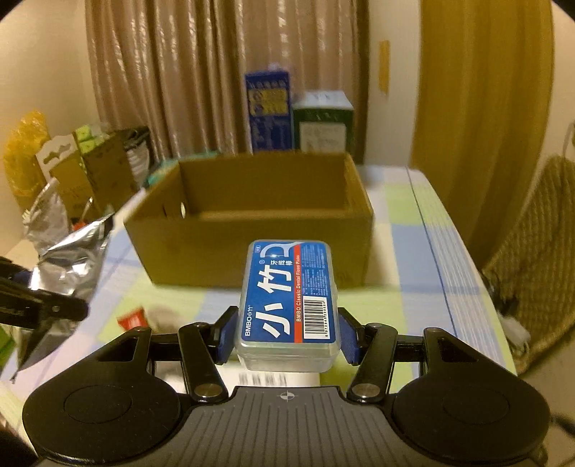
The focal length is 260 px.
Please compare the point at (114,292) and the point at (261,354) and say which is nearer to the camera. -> the point at (261,354)
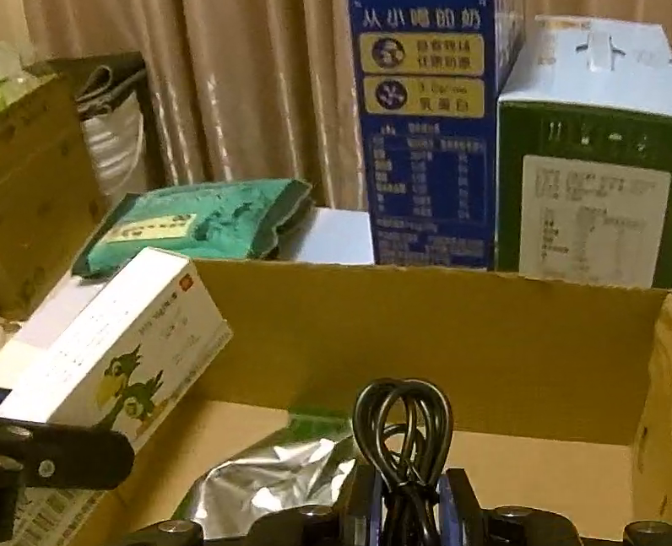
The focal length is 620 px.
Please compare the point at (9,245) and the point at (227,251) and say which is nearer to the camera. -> the point at (227,251)
